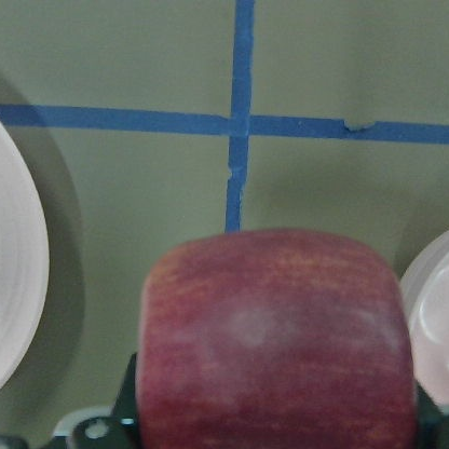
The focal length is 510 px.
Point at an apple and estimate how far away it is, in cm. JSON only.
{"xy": [276, 373], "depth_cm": 12.0}
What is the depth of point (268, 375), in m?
0.120
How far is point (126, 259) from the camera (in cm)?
25.5
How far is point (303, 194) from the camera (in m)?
0.259
